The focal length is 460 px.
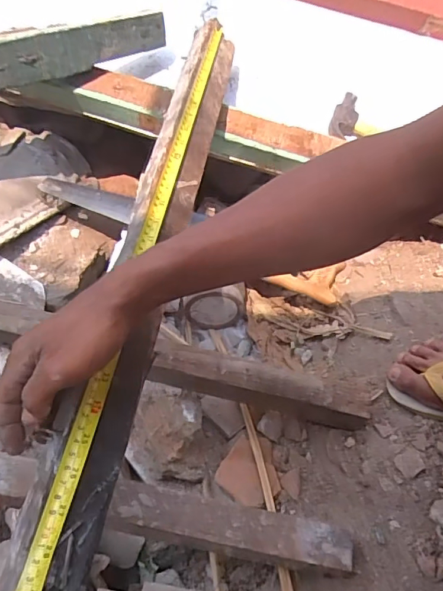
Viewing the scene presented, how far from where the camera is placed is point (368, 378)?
615 mm

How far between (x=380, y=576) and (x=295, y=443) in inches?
6.95

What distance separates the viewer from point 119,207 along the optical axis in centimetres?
70.5

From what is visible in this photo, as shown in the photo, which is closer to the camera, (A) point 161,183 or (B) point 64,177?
(A) point 161,183

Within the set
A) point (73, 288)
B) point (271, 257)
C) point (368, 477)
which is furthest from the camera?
point (73, 288)

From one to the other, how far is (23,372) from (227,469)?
340 mm

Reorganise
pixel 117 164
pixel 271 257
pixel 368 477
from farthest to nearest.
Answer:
pixel 117 164
pixel 368 477
pixel 271 257

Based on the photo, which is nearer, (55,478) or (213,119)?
(55,478)

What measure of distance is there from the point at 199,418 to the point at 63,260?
348 millimetres

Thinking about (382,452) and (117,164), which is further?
(117,164)

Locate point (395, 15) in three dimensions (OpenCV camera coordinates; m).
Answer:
(0.296, -0.476, 0.784)

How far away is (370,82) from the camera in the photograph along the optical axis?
0.907m

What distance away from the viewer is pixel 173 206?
1.638ft

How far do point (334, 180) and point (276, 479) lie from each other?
0.415 meters

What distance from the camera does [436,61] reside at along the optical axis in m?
0.852

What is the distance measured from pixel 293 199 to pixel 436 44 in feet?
2.344

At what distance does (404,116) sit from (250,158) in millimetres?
447

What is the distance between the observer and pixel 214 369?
554 millimetres

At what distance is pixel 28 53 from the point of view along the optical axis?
24.26 inches

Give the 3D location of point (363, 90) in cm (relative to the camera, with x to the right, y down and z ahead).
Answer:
(28.4, -41.1, 92.4)

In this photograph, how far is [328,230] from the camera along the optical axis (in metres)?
0.317

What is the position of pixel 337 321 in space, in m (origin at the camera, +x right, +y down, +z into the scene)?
(0.173, 0.039, 0.690)

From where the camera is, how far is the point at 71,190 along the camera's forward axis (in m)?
0.714
